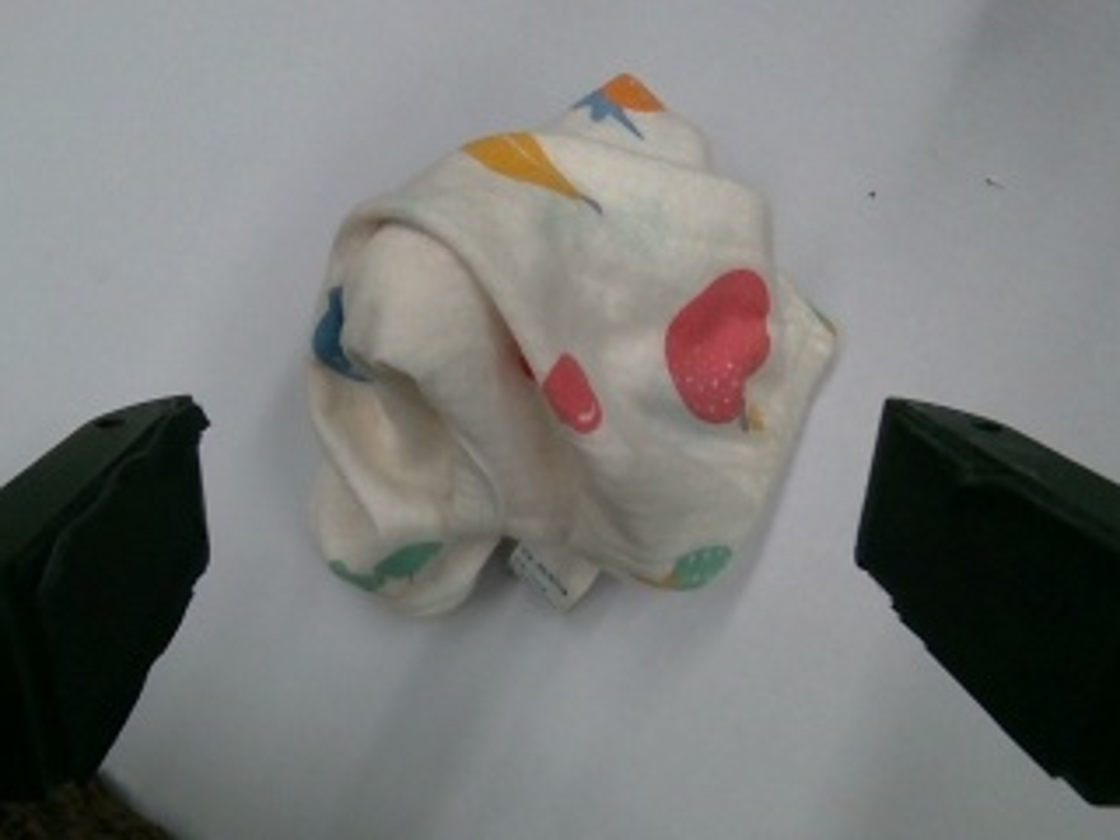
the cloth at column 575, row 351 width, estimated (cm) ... 12.6
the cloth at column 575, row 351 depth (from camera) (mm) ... 147
